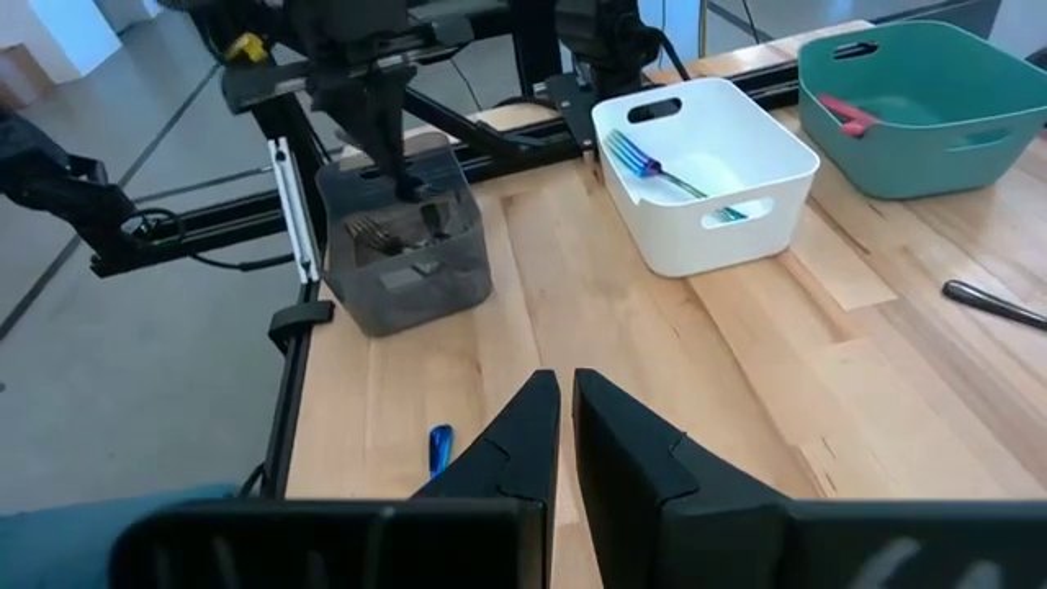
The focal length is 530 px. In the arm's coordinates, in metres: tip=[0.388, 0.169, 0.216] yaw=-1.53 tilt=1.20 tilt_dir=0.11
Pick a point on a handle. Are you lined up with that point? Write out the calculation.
Handle: pixel (957, 292)
Spot straight below the gripper: below the picture
Offset right in the picture: about 0.271 m
Offset up in the picture: about 0.218 m
Picture right, in the arm's axes = (cos(yaw), sin(yaw)) = (cos(-1.53), sin(-1.53)) = (0.041, -0.999)
Picture up, in the arm's axes = (-sin(yaw), cos(yaw)) = (0.999, 0.041)
Move = offset right * picture right + offset up * picture up = 0.271 * (0.041, -0.999) + 0.218 * (0.999, 0.041) = (0.229, -0.262) m
Target = tip + move = (0.388, 0.169) + (0.229, -0.262) = (0.617, -0.093) m
Distance to move = sqrt(0.229^2 + (-0.262)^2) = 0.348 m
Lined up (within 0.02 m)? 0.348 >= 0.02, so no
